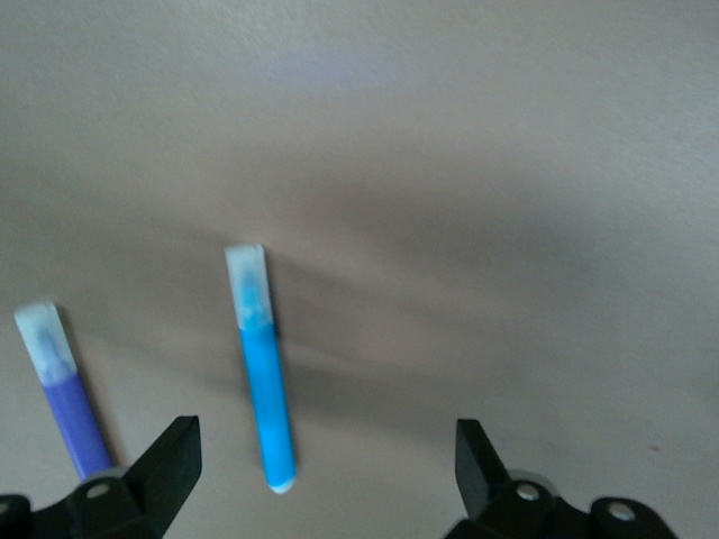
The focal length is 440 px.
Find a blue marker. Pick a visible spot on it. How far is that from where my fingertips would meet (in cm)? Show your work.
Where the fingertips would meet: at (333, 429), depth ≈ 16.4 cm
Blue marker: at (260, 376), depth ≈ 20.0 cm
Forward = object depth - fingertip depth = 20.0 - 16.4 = 3.6 cm
Right of the fingertips ≈ -3.6 cm
Down from the fingertips ≈ -1.1 cm
Distance = √(forward² + right² + down²) = √(3.6² + (-3.6)² + (-1.1)²) = 5.2 cm
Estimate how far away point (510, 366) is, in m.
0.205
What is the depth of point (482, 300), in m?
0.192
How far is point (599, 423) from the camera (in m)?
0.217
